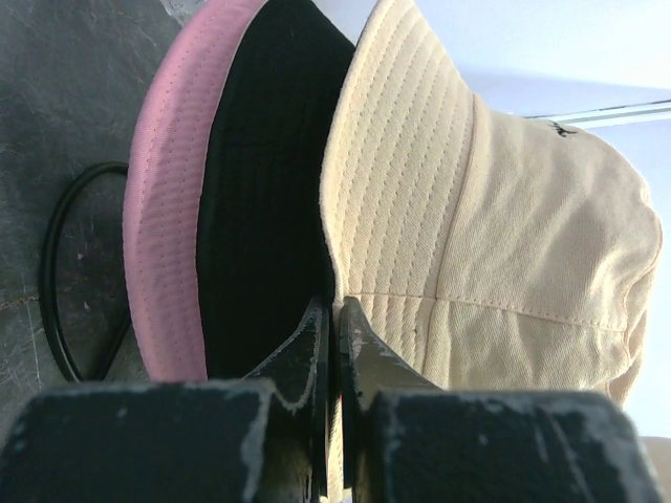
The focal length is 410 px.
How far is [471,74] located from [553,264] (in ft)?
1.52

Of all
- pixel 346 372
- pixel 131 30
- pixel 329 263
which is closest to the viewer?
pixel 346 372

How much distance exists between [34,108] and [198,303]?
0.403ft

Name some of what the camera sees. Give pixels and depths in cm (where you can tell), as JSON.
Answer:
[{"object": "beige hat", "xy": [524, 241], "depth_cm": 19.6}, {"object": "pink hat", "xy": [161, 221]}]

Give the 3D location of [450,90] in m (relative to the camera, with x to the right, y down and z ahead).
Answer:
(0.052, -0.077, 0.195)

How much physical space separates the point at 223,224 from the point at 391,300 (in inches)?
3.15

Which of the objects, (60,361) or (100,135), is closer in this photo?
(60,361)

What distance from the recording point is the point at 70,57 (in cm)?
20.1

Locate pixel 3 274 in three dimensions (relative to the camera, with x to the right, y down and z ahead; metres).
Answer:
(-0.128, 0.009, 0.152)

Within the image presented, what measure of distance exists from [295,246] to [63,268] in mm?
111

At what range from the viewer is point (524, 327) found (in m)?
0.19

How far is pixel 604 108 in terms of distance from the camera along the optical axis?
0.87 metres

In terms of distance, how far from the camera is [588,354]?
18.8cm

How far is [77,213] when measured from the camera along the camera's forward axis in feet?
0.64

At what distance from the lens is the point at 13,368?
0.500 feet

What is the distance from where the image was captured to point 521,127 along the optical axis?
211mm

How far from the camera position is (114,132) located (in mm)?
230

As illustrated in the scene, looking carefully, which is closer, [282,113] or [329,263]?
[329,263]
